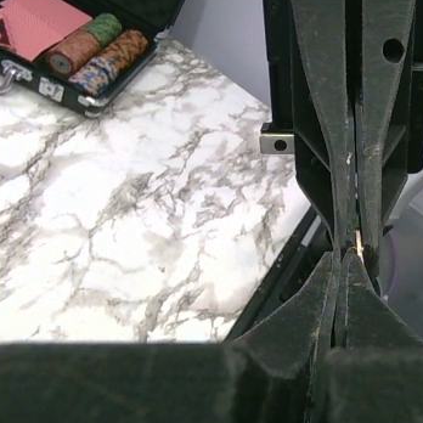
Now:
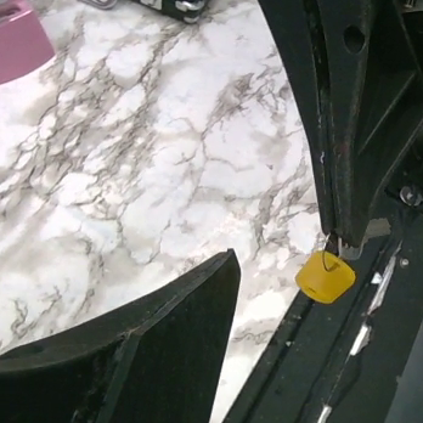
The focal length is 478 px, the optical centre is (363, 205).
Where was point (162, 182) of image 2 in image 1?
[36, 283]
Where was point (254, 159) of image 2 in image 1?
[145, 261]
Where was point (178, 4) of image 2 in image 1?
[80, 98]
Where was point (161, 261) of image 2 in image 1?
hidden
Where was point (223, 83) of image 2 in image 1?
[119, 180]
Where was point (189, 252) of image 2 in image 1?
hidden
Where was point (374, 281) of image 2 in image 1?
hidden
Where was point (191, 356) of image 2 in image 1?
on the gripper
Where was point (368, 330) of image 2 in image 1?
out of view
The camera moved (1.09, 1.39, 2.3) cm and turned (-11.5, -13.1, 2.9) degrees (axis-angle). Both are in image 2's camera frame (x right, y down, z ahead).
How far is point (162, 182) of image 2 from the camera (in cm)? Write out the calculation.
In image 1: (36, 283)
Lens distortion: too large to triangulate
Depth by eye ≈ 53.4 cm
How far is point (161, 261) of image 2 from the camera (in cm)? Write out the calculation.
In image 1: hidden, so can't triangulate
Depth by eye ≈ 49.1 cm
